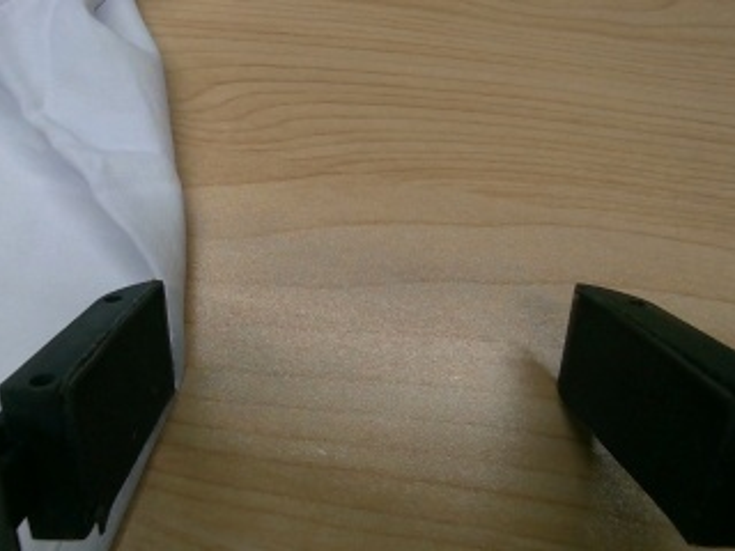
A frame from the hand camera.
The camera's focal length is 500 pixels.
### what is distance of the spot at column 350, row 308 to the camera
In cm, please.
Roughly 11.0 centimetres from the viewpoint.

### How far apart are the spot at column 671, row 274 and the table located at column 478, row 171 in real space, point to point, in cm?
Estimated: 5.0 centimetres.

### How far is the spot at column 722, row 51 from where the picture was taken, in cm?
About 16.2 centimetres from the camera.

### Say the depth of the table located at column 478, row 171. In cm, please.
It's about 13.3 centimetres away.

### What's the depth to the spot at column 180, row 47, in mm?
Estimated at 150 millimetres.

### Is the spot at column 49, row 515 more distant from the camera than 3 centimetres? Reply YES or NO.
YES

